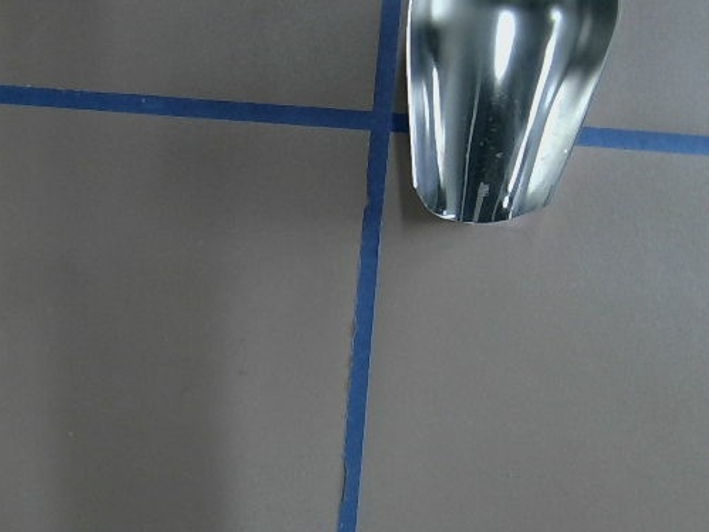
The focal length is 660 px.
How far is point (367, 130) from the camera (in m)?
0.342
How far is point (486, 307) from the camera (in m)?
0.343
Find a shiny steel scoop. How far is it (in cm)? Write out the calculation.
Position in the image: (512, 67)
Endpoints: (405, 77), (600, 77)
Apparent span = 600 - 405 = 195 px
True span ≈ 9.2 cm
Distance from the camera = focal length × true span / apparent span = 660 × 9.2 / 195 = 31.1 cm
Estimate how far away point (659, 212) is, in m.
0.339
